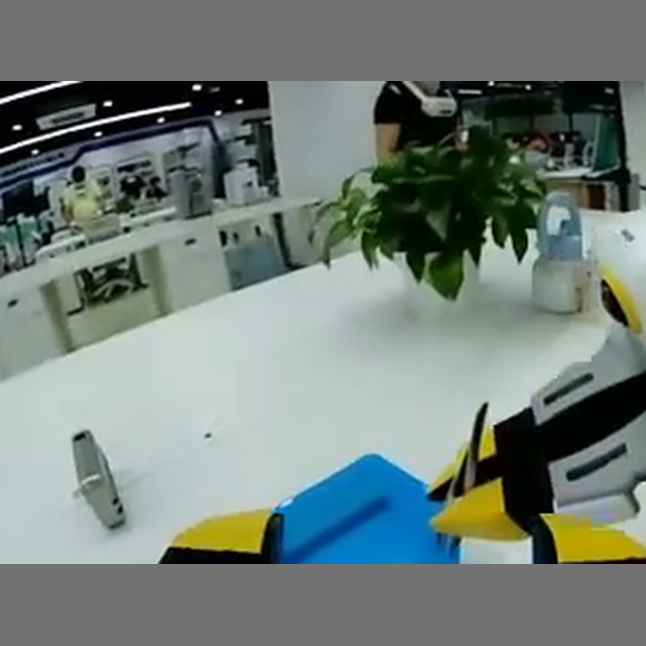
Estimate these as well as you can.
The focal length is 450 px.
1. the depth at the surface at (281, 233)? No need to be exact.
3.9 m
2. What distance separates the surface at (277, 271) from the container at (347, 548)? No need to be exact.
3.5 m
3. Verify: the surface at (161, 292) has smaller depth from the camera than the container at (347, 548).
No
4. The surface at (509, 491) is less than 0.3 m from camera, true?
Yes
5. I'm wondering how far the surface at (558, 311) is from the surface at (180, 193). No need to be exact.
2.9 m
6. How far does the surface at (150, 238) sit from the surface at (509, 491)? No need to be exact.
2.7 m
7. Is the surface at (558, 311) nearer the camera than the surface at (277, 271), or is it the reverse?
The surface at (558, 311)
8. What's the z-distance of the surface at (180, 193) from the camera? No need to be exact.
3.1 m
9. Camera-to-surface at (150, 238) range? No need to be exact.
2.5 m
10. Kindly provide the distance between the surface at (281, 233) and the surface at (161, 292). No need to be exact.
1.4 m
